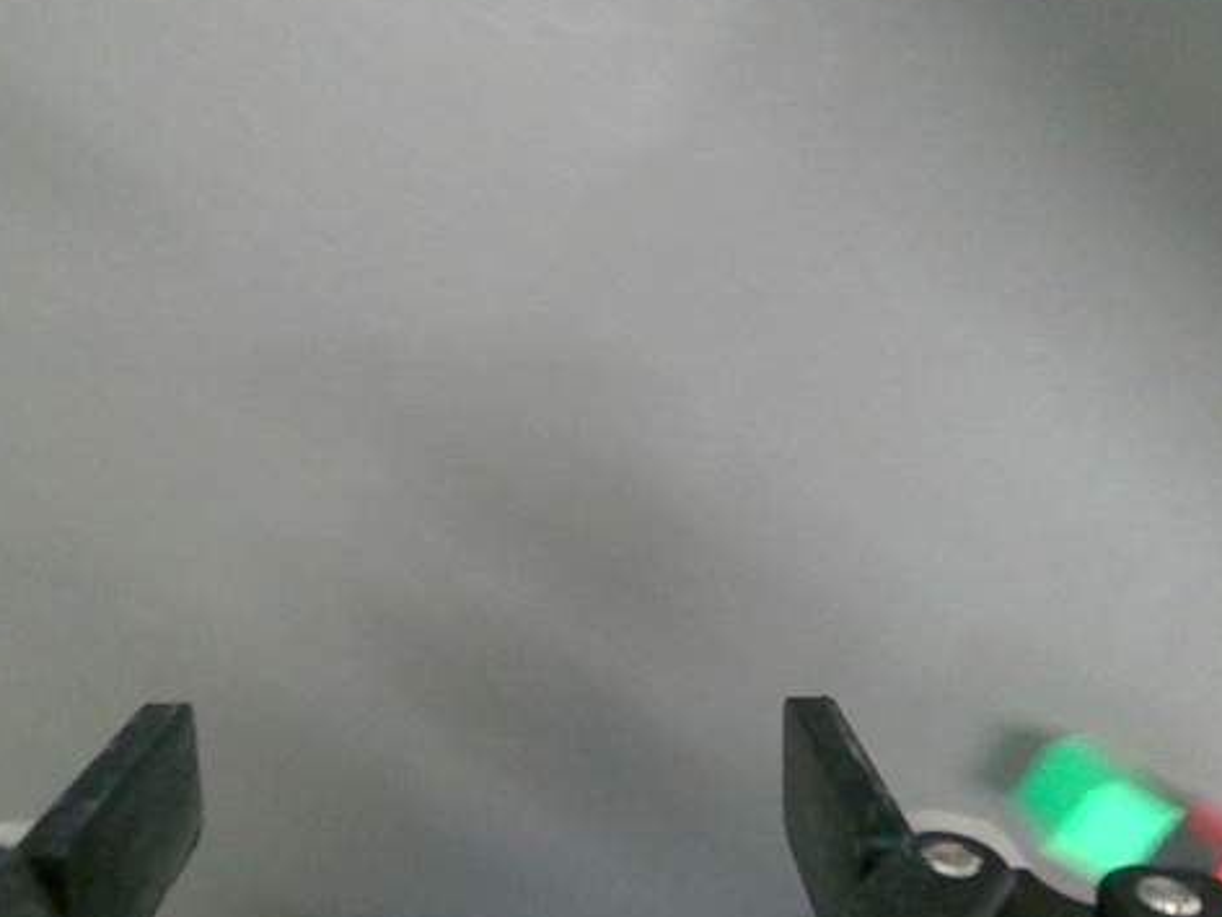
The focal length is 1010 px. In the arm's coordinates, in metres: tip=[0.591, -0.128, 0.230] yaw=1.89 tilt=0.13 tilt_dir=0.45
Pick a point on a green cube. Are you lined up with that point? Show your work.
Green cube: pixel (1093, 812)
Going straight down, the gripper lands at: (520, 417)
Error right in the image ~ 0.244 m
Error up in the image ~ -0.179 m
Image right, in the arm's axes = (cos(yaw), sin(yaw)) = (cos(1.89), sin(1.89)) = (-0.314, 0.949)
Image up, in the arm's axes = (-sin(yaw), cos(yaw)) = (-0.949, -0.314)
Move = error right * image right + error up * image up = 0.244 * (-0.314, 0.949) + (-0.179) * (-0.949, -0.314) = (0.093, 0.288) m
Target = tip + move = (0.591, -0.128) + (0.093, 0.288) = (0.684, 0.160) m
Distance to move = sqrt(0.093**2 + 0.288**2) = 0.303 m
Lined up (within 0.02 m)? 0.303 >= 0.02, so no
